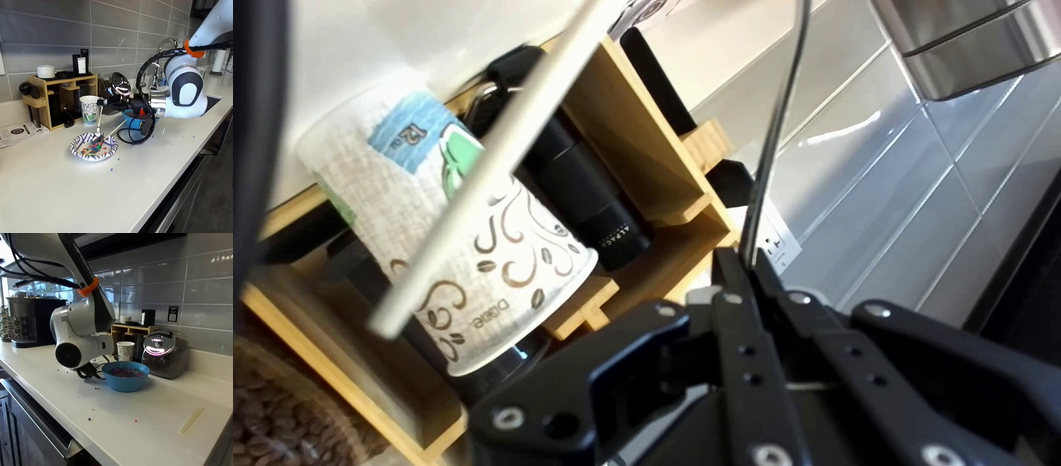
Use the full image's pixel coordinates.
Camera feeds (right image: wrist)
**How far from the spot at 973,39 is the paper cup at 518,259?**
About 36.8 cm

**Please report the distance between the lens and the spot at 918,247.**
About 66.7 cm

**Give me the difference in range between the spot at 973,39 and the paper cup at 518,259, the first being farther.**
About 15.6 cm

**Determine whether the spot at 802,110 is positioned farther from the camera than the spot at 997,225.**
Nope

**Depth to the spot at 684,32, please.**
About 50.7 cm

